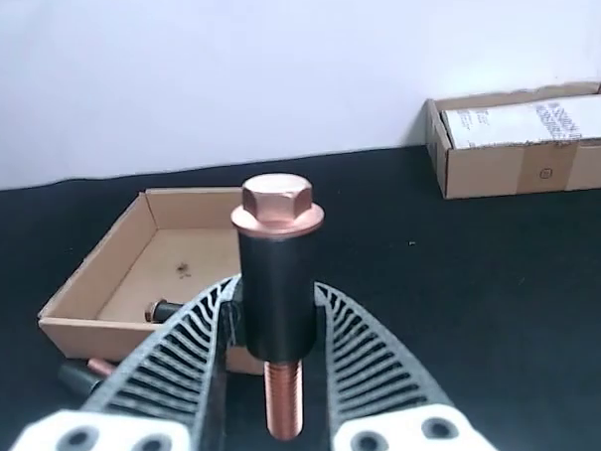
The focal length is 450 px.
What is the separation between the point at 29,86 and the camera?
486 mm

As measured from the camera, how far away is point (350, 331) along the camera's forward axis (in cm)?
10.8

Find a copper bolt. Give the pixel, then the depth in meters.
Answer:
(278, 206), 0.106 meters

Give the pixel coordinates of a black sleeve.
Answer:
(277,286)

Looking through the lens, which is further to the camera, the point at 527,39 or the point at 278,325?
the point at 527,39

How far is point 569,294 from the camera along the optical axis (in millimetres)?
314

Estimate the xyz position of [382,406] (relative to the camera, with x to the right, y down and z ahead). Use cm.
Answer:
(1.6, 3.4, 8.7)

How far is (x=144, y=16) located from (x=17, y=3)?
128mm

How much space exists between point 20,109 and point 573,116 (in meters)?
0.574

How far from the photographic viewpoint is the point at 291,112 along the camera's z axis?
491 mm

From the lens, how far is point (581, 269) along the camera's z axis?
331mm

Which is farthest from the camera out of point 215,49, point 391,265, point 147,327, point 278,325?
point 215,49

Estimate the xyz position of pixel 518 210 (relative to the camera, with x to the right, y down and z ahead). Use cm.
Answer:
(18.6, -1.3, 39.4)

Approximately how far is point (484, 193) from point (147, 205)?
0.310m

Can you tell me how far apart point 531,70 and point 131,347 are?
1.461ft

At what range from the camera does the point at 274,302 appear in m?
0.113

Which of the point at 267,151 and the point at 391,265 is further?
the point at 267,151

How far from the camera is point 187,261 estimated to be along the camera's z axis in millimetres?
399

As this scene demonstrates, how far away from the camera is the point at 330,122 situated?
1.628 feet
